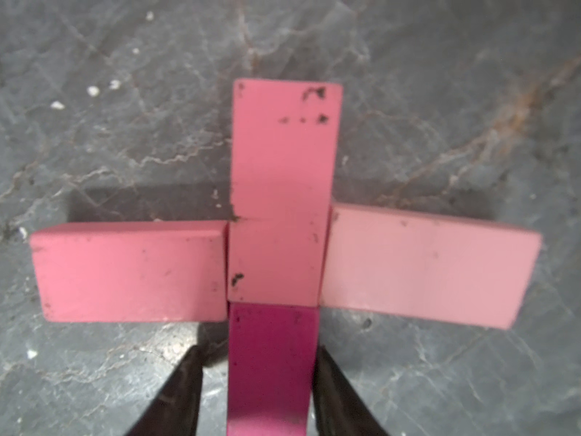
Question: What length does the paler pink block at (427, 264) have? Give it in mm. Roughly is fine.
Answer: 61 millimeters end to end.

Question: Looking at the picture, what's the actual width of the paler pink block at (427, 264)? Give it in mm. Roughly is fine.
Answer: That'd be about 30 millimeters.

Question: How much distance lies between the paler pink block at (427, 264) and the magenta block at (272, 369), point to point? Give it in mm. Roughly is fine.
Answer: Looks like 57 millimeters.

